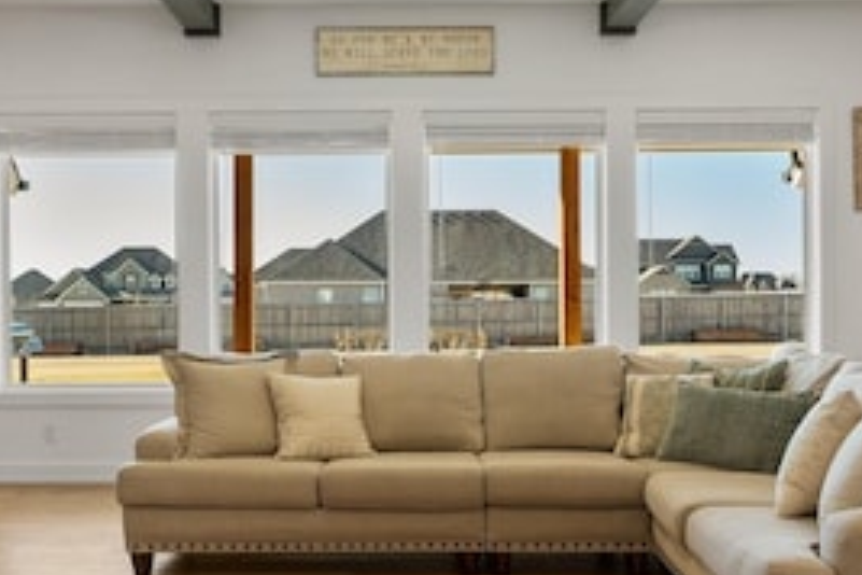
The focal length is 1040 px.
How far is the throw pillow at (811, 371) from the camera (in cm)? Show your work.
Edge pixels: (784, 358), (847, 358)
Physical span ≈ 24.6 cm
Apparent span = 847 - 784 = 63 px
Distance = focal length * physical span / apparent span = 1040 * 24.6 / 63 = 406.1 cm
